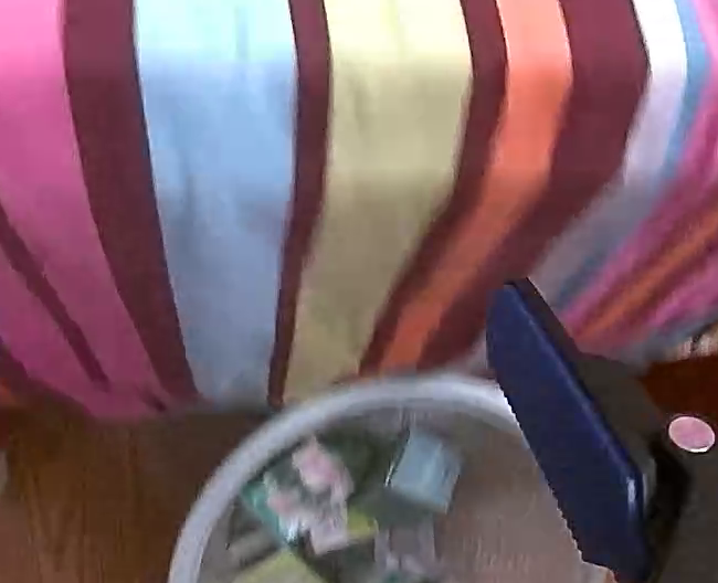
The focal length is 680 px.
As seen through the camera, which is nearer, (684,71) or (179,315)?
(684,71)

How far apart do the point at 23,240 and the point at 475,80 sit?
110 millimetres

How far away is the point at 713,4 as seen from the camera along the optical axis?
0.490 feet

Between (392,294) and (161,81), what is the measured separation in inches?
4.37

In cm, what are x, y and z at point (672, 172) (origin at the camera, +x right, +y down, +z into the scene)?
(8.7, -2.7, 17.1)

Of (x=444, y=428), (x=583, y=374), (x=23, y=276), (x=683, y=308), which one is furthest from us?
(x=444, y=428)

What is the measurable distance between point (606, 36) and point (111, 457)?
512 millimetres

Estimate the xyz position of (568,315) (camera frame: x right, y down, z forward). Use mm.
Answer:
(85, 13, 268)

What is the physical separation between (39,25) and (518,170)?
0.111 m

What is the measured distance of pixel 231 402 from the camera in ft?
1.086

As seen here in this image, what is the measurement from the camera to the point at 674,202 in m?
0.186

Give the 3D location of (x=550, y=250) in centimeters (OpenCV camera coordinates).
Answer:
(5.8, -1.0, 20.1)

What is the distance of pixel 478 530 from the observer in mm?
498

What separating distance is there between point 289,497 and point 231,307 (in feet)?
1.005

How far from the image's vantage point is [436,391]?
1.216ft

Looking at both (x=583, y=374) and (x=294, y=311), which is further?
(x=294, y=311)

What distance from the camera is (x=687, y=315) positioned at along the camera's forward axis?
32.9cm

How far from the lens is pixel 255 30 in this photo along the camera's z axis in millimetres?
122

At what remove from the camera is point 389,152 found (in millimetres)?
144

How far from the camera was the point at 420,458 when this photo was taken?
0.443 metres

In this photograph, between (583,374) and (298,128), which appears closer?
(583,374)

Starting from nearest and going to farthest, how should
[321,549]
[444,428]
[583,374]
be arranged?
1. [583,374]
2. [444,428]
3. [321,549]
